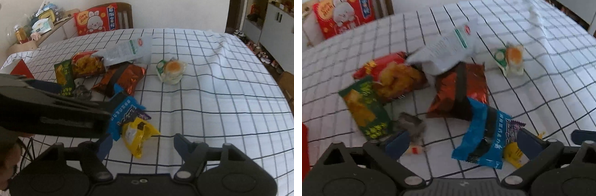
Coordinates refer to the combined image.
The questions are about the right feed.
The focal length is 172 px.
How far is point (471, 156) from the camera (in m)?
0.176
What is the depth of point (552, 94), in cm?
25.2
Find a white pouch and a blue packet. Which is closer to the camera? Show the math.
White pouch: pixel (444, 49), depth ≈ 22.5 cm
Blue packet: pixel (481, 138), depth ≈ 18.0 cm
Compare the depths: 18.0 < 22.5
Closer to the camera: blue packet
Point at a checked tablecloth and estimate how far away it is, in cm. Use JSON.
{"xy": [556, 65], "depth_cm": 29.8}
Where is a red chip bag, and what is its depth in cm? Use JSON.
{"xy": [395, 74], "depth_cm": 22.0}
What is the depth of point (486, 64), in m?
0.296
